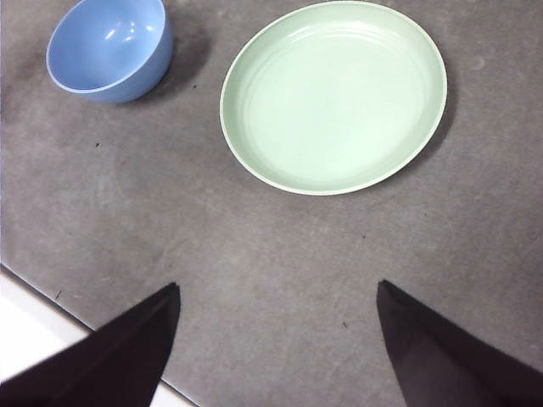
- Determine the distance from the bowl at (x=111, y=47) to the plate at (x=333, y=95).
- ~10.7 inches
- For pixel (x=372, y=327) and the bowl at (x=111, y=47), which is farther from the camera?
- The bowl at (x=111, y=47) is further away.
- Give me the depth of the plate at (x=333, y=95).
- 14.4 inches, roughly.
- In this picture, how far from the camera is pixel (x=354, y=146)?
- Roughly 13.5 inches from the viewpoint.
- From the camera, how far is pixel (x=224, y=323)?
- Approximately 12.5 inches.
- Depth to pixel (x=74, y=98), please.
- Estimated at 17.6 inches.
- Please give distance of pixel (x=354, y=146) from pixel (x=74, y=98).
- Somewhere around 13.0 inches.
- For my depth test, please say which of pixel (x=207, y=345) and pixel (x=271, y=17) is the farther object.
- Pixel (x=271, y=17) is farther.
